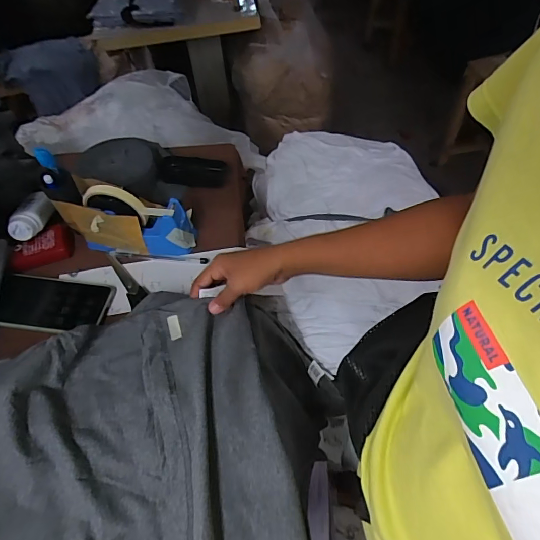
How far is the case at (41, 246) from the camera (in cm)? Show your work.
Edge pixels: (10, 259), (74, 240)
Physical size: about 9.7 cm
Apparent size = sqrt((74 - 10)^2 + (259 - 240)^2) = 67 px
Focal length: about 390 px
Distance = focal length * physical size / apparent size = 390 * 9.7 / 67 = 56.5 cm
